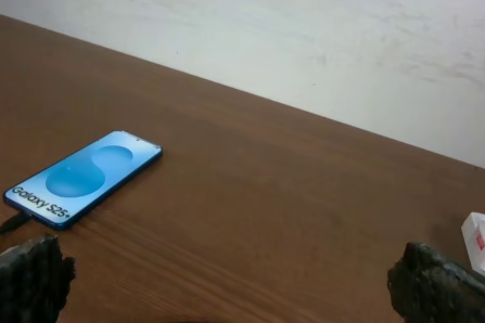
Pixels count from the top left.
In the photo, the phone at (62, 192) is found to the left of the gripper.
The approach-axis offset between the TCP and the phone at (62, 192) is 0.211 m.
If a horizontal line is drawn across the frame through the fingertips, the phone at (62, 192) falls above it.
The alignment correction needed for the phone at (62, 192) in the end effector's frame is 0.169 m left and 0.129 m down.
